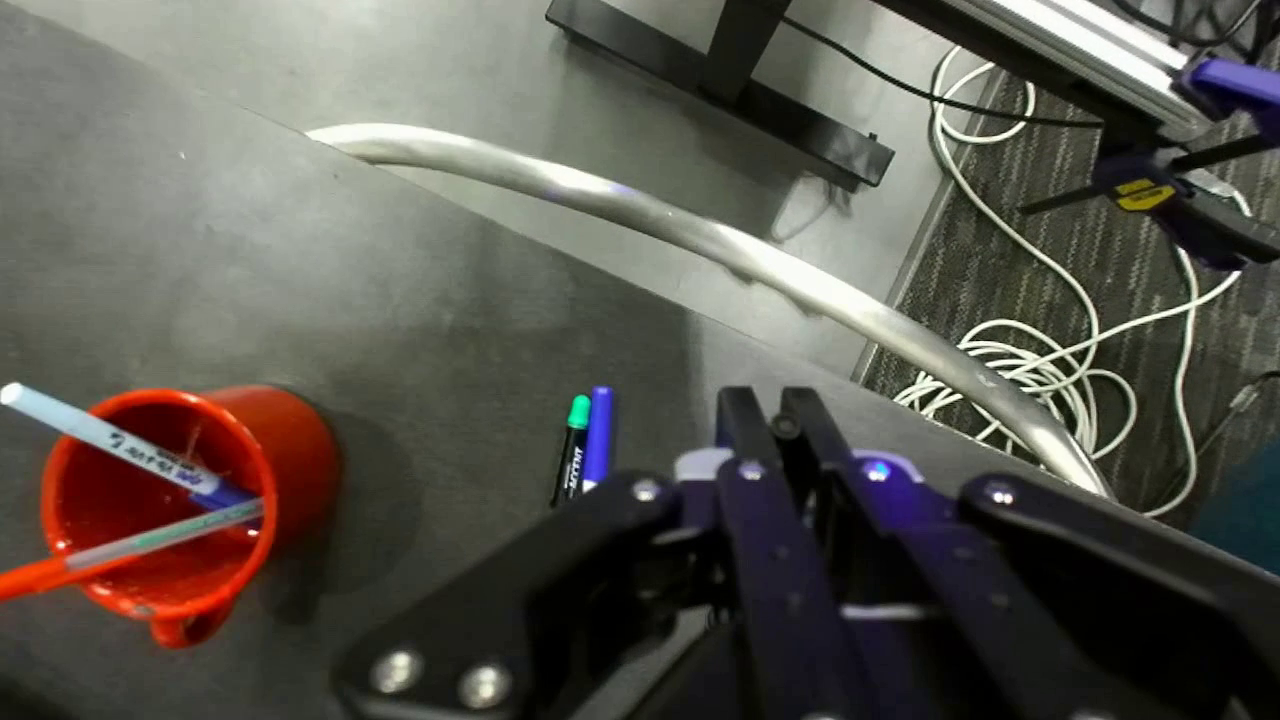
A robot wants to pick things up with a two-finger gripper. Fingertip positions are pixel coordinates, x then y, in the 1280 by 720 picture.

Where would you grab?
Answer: [[541, 432], [630, 440]]

